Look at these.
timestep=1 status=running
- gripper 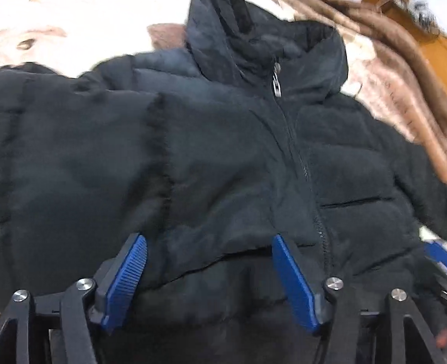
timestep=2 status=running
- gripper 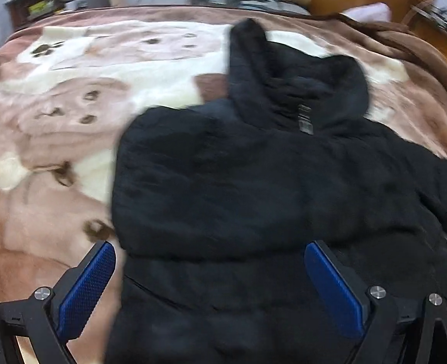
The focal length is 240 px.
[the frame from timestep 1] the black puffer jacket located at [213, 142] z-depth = 17.9 cm
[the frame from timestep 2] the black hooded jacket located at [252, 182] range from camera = 23.7 cm
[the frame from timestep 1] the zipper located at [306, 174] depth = 22.8 cm
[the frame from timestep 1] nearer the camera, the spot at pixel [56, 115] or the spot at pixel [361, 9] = The spot at pixel [56, 115]
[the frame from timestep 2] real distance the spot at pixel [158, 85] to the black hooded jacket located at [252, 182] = 29.1 cm
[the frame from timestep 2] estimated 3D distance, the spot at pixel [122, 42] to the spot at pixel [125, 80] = 24.2 cm
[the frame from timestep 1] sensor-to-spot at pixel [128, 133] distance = 15.3 cm
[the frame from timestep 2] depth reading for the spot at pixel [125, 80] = 41.3 cm
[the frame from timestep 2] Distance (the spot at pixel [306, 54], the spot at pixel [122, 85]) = 40.1 cm
